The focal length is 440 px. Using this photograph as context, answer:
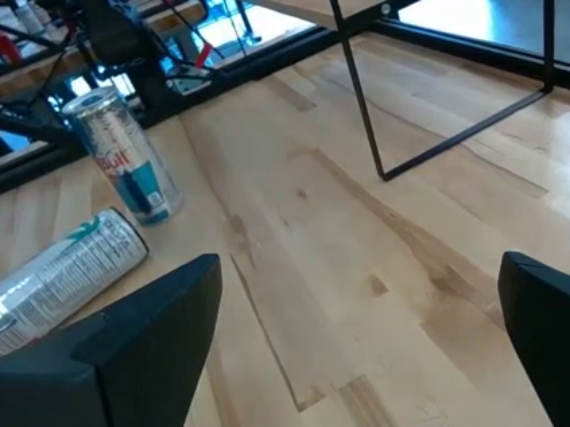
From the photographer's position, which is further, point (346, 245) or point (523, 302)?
point (346, 245)

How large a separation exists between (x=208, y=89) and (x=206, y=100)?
1.8cm

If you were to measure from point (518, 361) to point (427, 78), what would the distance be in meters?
0.385

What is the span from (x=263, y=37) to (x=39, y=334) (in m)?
0.596

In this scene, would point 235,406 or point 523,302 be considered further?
point 235,406

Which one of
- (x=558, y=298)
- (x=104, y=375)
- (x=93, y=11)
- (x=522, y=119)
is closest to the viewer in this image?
(x=104, y=375)

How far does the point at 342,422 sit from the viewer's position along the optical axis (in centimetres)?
23.8

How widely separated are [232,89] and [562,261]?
0.581m

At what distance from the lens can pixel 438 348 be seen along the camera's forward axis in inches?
9.83

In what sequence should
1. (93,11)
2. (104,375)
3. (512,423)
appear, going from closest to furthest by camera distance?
(104,375), (512,423), (93,11)

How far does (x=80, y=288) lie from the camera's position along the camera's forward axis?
38.2 centimetres

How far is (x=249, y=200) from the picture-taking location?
17.52 inches

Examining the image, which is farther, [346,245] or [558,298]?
[346,245]

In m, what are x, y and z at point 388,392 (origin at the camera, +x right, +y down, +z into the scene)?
(0.058, 0.100, 0.241)

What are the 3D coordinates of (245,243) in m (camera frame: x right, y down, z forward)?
(-0.033, 0.026, 0.392)

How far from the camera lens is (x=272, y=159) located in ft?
1.622

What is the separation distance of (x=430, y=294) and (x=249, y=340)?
12.7 cm

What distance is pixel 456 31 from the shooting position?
58.0cm

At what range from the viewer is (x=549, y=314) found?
89mm

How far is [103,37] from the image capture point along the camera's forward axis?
0.617 metres

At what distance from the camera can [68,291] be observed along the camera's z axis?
14.78 inches

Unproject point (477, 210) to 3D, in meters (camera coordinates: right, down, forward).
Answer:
(0.148, -0.002, 0.322)

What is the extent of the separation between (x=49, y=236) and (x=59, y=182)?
0.487 ft
